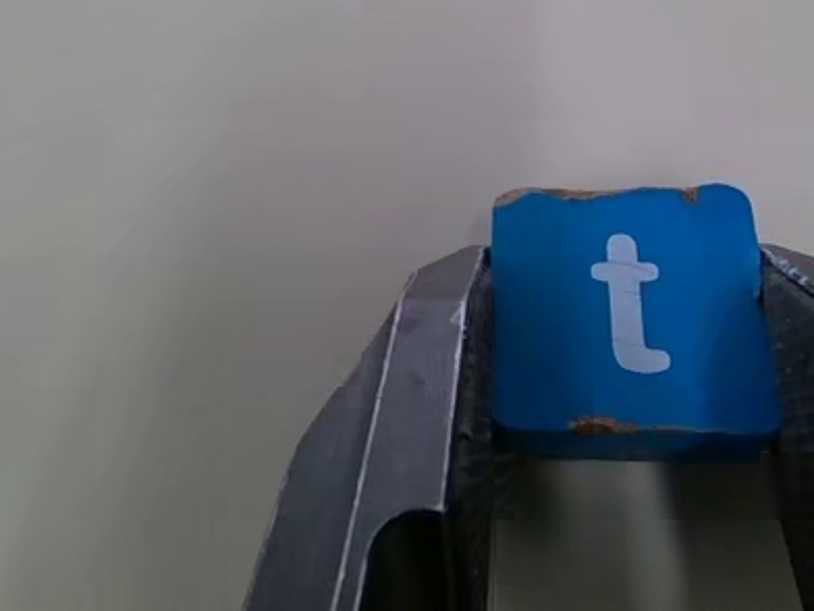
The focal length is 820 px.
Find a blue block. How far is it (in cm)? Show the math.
Pixel: (630, 333)
Opposite edges: (631, 191), (637, 457)
Size in the image = √((637 − 631)² + (457 − 191)²) = 266 px
Physical size ≈ 3.1 cm
Distance = focal length × physical size / size in the image = 820 × 3.1 / 266 = 9.6 cm
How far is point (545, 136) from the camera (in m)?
0.123
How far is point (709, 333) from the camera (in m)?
0.091
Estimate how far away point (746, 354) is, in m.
0.090
